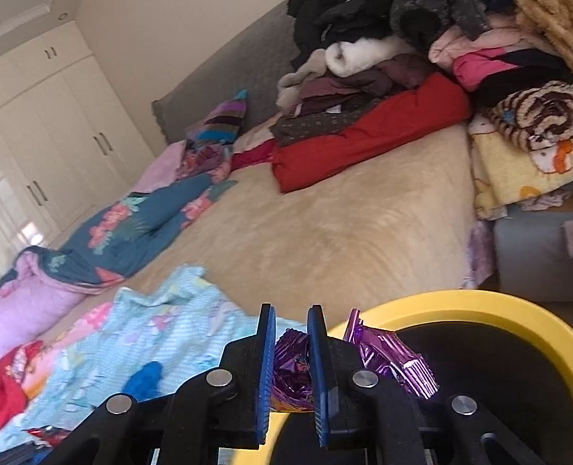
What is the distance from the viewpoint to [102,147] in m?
2.681

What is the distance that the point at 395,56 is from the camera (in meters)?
0.695

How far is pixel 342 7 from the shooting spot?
0.694m

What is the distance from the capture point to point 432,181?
0.539 meters

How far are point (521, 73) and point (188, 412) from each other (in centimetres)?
69.6

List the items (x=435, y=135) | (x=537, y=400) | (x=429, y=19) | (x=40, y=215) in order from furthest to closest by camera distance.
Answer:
1. (x=40, y=215)
2. (x=435, y=135)
3. (x=429, y=19)
4. (x=537, y=400)

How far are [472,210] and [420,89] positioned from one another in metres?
0.292

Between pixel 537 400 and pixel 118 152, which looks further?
pixel 118 152

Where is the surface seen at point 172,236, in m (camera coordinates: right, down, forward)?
(-0.380, 0.013, 1.039)

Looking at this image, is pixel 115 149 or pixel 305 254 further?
pixel 115 149

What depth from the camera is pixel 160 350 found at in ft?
1.429

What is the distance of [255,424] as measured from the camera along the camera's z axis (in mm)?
65

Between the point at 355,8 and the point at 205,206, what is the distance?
0.809 metres

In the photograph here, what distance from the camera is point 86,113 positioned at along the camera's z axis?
8.377 feet

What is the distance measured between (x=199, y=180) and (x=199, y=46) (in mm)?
1243

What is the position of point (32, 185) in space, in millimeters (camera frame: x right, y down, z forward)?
(-2251, -418, 2196)

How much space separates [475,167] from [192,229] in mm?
831

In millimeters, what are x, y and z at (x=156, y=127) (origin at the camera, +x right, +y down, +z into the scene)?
(-1208, -977, 2728)

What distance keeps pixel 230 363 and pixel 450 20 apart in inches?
28.92

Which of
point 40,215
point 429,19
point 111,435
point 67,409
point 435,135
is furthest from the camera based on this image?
point 40,215

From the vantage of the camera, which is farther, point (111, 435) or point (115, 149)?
point (115, 149)

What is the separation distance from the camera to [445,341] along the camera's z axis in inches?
9.76

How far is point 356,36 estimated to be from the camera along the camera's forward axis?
710 millimetres
